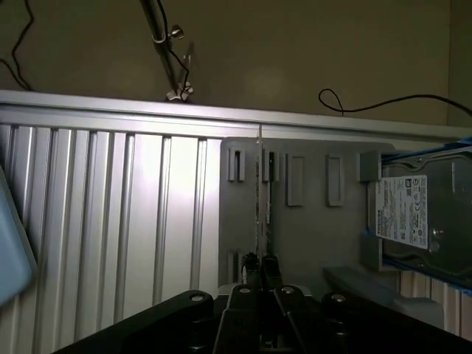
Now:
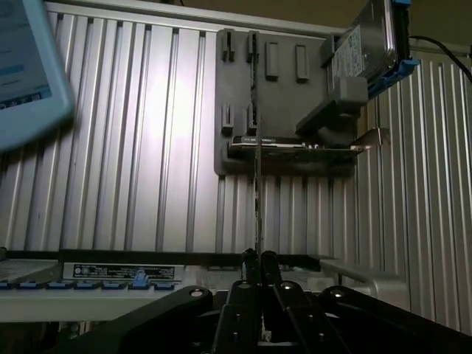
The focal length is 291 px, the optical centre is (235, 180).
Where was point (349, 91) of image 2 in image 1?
hidden
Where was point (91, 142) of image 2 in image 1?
[61, 301]
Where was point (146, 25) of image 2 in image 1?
[127, 133]
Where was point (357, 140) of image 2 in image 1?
hidden
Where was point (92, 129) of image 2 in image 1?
[62, 283]
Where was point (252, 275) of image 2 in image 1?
on the gripper
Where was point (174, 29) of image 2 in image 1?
[164, 136]
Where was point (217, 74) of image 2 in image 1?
[222, 202]
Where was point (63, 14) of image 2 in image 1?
[18, 125]
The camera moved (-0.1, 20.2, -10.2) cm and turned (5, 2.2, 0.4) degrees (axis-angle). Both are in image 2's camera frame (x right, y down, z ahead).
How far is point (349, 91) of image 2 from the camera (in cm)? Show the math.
Same point in image 1: hidden, so can't triangulate
Depth by eye ≈ 28.3 cm
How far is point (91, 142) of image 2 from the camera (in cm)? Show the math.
Same point in image 1: (61, 301)
Lens distortion: small
Without the rotation = (61, 301) rotated by (-5, -2.2, -0.4) degrees = (39, 337)
Disparity in y = 337 − 142 = 195 px
Pixels from centre = 337 − 180 = 157 px
Depth = (focal length × move down − pixels from centre × move ahead) ÷ disparity = (291 × 20.2 − 157 × (-10.2)) ÷ 195 = (5878.2 − (-1601.4)) ÷ 195 = 7479.6 ÷ 195 = 38.4 cm
